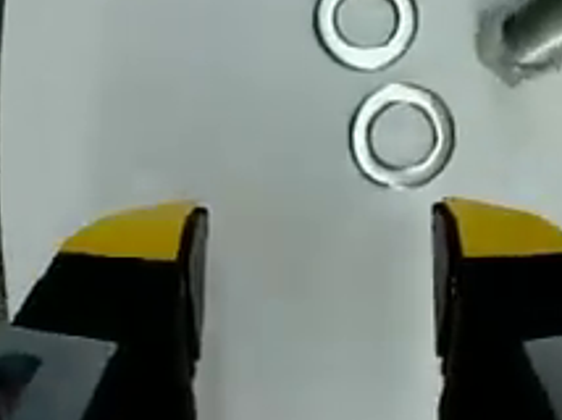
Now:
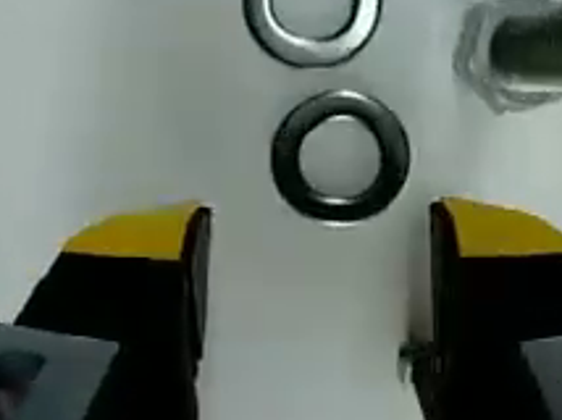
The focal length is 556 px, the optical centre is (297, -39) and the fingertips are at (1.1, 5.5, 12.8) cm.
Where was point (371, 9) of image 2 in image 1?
[410, 20]
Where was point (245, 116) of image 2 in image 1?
[321, 115]
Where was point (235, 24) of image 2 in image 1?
[307, 45]
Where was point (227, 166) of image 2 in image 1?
[302, 157]
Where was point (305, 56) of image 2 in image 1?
[366, 62]
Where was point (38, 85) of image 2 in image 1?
[140, 114]
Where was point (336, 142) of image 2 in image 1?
[398, 124]
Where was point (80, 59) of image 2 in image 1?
[177, 87]
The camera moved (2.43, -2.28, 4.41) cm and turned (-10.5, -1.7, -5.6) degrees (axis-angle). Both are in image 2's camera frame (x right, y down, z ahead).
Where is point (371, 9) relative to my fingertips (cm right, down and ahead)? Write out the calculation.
Same point in image 1: (410, 20)
Lens distortion: small
Corrected for the turn = (410, 20) rotated by (10.5, 1.7, 5.6) degrees = (425, -70)
Parallax in y = -70 - 9 = -79 px
Pixels from centre = -70 - (-39) = -31 px
Depth = (focal length × move down - pixels from centre × move ahead) / parallax = (556 × (-2.28) - (-31) × 4.41) / (-79) = (-1267.68 - (-136.71)) / (-79) = -1130.97 / (-79) = 14.3 cm
Right of the camera = (x - centre x) × depth / focal length = (371 - 297) × 14.3 / 556 = 1.9 cm
Down from the camera = (y - centre y) × depth / focal length = (9 - (-39)) × 14.3 / 556 = 1.2 cm
From the fingertips = (right, down, depth) - fingertips = (1.9, 1.2, 14.3) - (1.1, 5.5, 12.8) = (0.8, -4.3, 1.5) cm
Between the fingers? no
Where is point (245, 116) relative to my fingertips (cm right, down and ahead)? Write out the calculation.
Same point in image 1: (321, 115)
Lens distortion: small
Corrected for the turn = (321, 115) rotated by (10.5, 1.7, 5.6) degrees = (327, 12)
Parallax in y = 12 - 116 = -104 px
Pixels from centre = 12 - (-39) = 51 px
Depth = (focal length × move down - pixels from centre × move ahead) / parallax = (556 × (-2.28) - 51 × 4.41) / (-104) = (-1267.68 - 224.91) / (-104) = -1492.59 / (-104) = 14.4 cm
Right of the camera ≈ -1.4 cm
Down from the camera ≈ 4.2 cm
From the fingertips = (right, down, depth) - fingertips = (-1.4, 4.2, 14.4) - (1.1, 5.5, 12.8) = (-2.5, -1.3, 1.6) cm
Between the fingers? no
